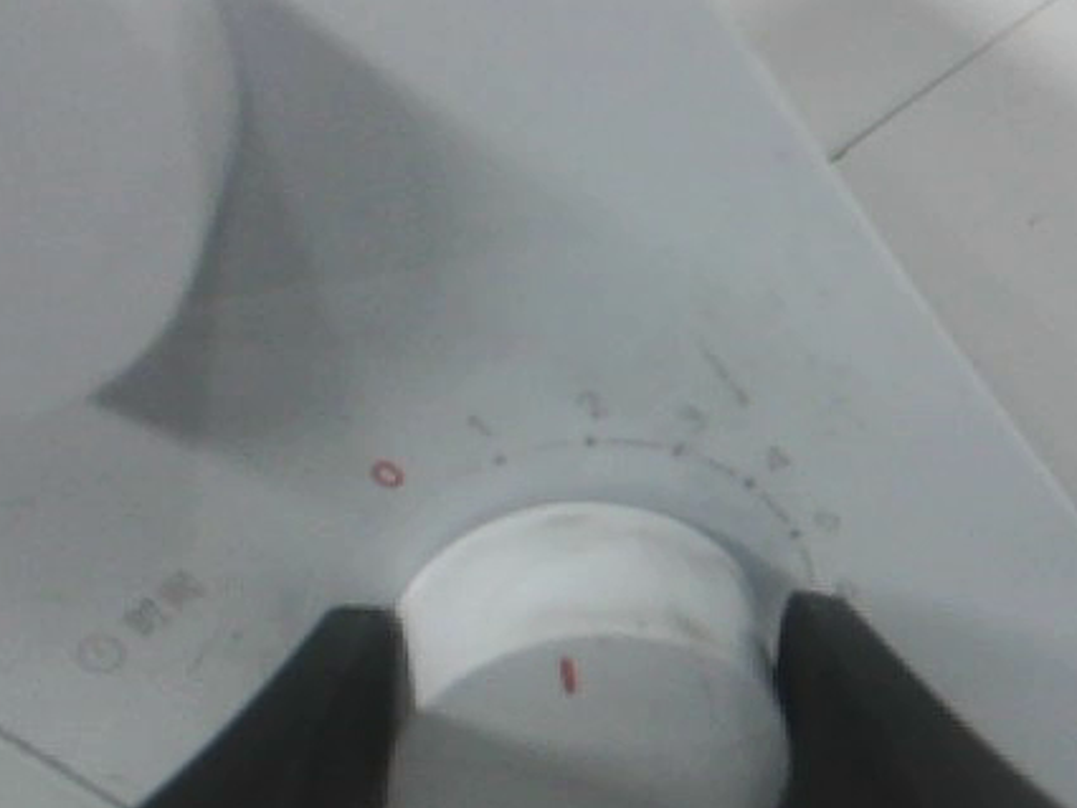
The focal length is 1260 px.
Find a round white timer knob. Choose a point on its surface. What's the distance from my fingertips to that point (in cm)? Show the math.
Where the fingertips would meet: pixel (569, 696), depth ≈ 12.0 cm
Round white timer knob: pixel (594, 751), depth ≈ 10.8 cm
Forward = object depth − fingertip depth = 10.8 − 12.0 = -1.2 cm
Right of the fingertips ≈ 0.2 cm
Down from the fingertips ≈ 0.1 cm
Straight-line distance = √(forward² + right² + down²) = √((-1.2)² + 0.2² + 0.1²) = 1.2 cm
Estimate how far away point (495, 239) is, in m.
0.104
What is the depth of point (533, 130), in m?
0.100
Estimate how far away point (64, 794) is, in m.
0.128
